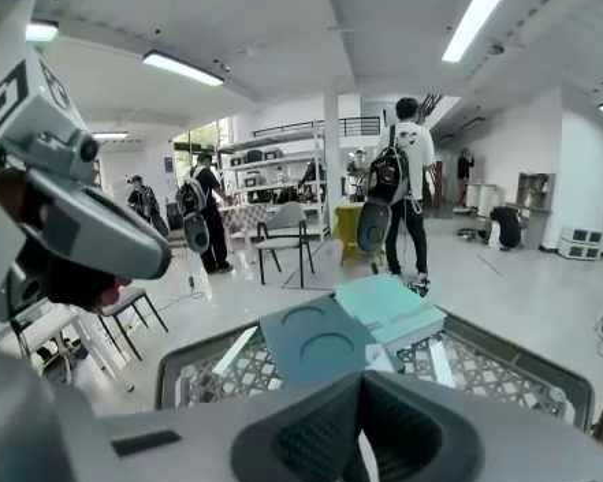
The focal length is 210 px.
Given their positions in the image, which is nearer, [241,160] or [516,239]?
[516,239]

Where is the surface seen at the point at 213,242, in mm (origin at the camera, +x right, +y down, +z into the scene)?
(-1192, 2, 2873)

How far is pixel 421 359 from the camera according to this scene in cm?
29.2

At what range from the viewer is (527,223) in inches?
79.70

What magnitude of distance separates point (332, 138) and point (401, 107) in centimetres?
239.5

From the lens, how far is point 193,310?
6.535 feet

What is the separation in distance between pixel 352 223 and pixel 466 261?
1582 millimetres

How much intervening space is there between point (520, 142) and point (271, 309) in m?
5.08

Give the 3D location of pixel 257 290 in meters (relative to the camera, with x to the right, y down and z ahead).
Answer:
(-0.472, 0.507, 2.195)

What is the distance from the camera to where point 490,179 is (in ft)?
11.64

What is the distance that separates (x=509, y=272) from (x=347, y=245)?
6.644ft

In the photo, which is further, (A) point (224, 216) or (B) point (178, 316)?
(A) point (224, 216)

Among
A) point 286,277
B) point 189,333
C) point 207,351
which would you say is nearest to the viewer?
point 207,351

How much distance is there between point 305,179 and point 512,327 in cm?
338.3

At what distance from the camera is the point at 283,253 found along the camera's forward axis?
328.6cm

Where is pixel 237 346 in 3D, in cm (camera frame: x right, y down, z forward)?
(-14.9, 22.1, 42.3)

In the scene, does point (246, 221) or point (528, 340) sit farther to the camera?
point (246, 221)

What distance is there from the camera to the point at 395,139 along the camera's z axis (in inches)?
56.06

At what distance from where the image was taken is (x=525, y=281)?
4.386ft

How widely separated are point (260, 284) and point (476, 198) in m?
5.15

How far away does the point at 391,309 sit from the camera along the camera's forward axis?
389 millimetres

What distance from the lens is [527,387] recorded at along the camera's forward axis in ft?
0.49

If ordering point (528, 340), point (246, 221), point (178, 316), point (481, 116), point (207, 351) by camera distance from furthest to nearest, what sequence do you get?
point (481, 116), point (246, 221), point (178, 316), point (528, 340), point (207, 351)
